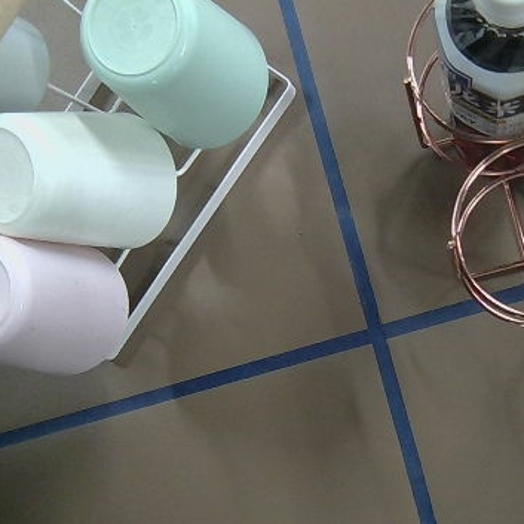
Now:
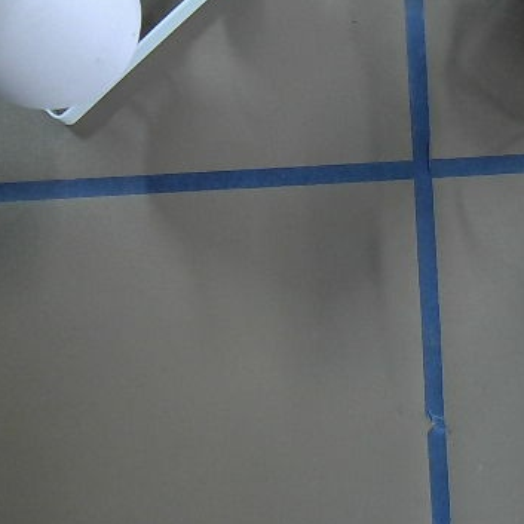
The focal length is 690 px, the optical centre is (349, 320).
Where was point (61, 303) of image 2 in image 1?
[128, 495]
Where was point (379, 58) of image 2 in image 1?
[325, 256]
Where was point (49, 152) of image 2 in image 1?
[102, 382]
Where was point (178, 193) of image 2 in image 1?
[197, 393]
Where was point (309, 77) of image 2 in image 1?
[276, 283]
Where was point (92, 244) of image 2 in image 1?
[142, 445]
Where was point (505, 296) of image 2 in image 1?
[468, 422]
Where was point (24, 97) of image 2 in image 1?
[57, 373]
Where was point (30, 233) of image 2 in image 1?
[98, 446]
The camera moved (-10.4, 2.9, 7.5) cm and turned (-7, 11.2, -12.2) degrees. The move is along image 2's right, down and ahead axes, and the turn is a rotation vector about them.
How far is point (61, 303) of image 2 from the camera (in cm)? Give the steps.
In image 1: (128, 495)
Lens distortion: small
With the camera's turn undone = (128, 495) rotated by (7, -11.2, 12.2) degrees = (-52, 351)
Disparity in x = -52 − 61 = -113 px
Pixels from centre = -52 − 349 = -401 px
Depth = (focal length × move right − pixels from centre × move ahead) ÷ disparity = (690 × (-10.4) − (-401) × 7.5) ÷ (-113) = (-7176 − (-3007.5)) ÷ (-113) = -4168.5 ÷ (-113) = 36.9 cm
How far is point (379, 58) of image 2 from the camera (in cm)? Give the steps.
In image 1: (325, 256)
Lens distortion: small
With the camera's turn undone = (325, 256) rotated by (7, -11.2, 12.2) degrees = (210, 149)
Disparity in x = 210 − 379 = -169 px
Pixels from centre = 210 − 349 = -139 px
Depth = (focal length × move right − pixels from centre × move ahead) ÷ disparity = (690 × (-10.4) − (-139) × 7.5) ÷ (-169) = (-7176 − (-1042.5)) ÷ (-169) = -6133.5 ÷ (-169) = 36.3 cm
